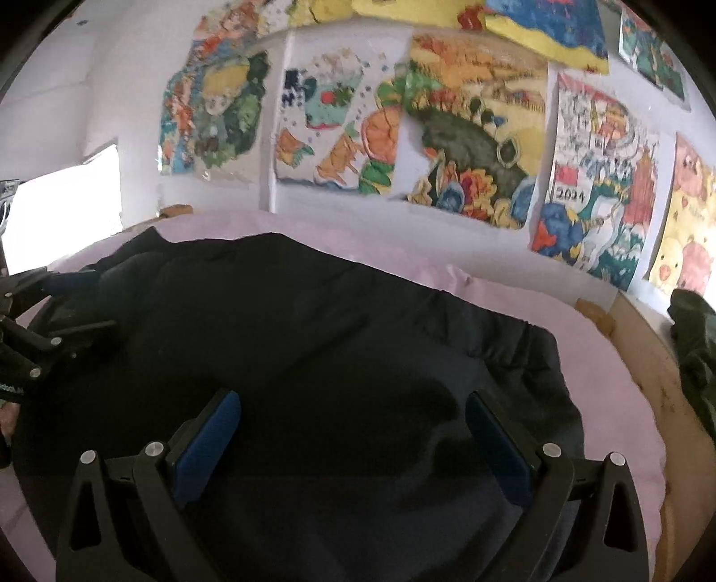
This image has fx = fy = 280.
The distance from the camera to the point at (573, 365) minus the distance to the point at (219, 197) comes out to -40.3 centimeters.
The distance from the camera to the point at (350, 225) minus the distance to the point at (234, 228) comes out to 12.0 centimeters.
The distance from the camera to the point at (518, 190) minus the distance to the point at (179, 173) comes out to -25.6 centimeters.
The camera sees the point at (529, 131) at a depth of 32.2 centimeters.
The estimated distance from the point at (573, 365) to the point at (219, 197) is 80.7 centimeters.
